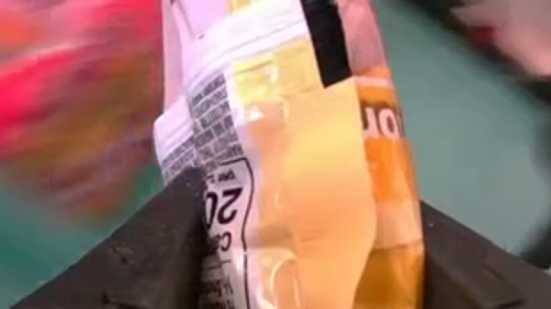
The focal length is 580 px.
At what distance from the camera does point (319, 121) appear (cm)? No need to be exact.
8cm
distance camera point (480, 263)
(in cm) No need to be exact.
7cm
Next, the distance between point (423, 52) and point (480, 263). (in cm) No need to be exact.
55cm
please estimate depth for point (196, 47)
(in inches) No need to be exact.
4in
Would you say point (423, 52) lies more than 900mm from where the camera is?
No
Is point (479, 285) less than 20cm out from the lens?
Yes
